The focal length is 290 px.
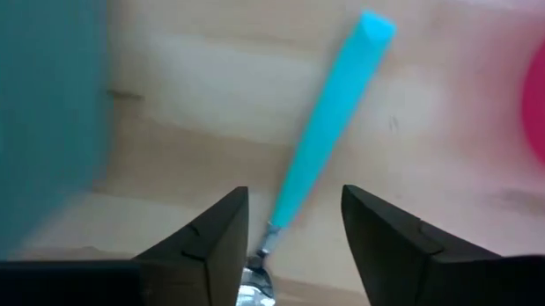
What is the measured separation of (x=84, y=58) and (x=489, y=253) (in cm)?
17.9

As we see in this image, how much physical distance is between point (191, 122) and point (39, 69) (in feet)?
0.264

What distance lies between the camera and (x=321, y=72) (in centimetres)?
14.7

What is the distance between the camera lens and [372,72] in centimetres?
14.2

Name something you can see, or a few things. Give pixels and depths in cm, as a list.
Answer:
- green bin (47,120): 14.9 cm
- blue-handled spoon (324,128): 14.8 cm

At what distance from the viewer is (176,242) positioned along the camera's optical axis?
65 millimetres

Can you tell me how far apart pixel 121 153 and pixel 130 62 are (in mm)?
48

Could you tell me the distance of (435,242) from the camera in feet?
0.217

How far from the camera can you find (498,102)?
14.9cm

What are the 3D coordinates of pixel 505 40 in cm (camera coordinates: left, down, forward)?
(-11.9, -5.8, 14.4)

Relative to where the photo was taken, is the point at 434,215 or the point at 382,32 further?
the point at 434,215

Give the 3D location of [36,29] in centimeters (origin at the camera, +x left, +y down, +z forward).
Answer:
(11.7, -6.1, 14.1)

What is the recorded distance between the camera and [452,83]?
148 mm

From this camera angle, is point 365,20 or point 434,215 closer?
point 365,20

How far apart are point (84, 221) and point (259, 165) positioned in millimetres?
104

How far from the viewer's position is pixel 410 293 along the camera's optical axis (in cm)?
6.9

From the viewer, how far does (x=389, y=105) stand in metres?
0.150
